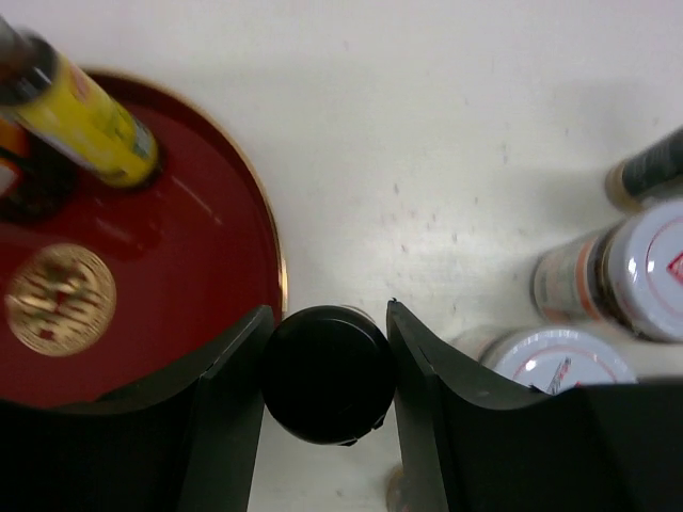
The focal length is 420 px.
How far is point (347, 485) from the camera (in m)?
0.25
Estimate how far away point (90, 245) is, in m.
0.27
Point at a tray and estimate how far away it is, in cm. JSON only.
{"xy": [180, 235], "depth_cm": 27.4}
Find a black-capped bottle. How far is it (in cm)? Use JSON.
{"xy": [324, 372], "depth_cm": 12.0}
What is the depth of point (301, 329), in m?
0.12
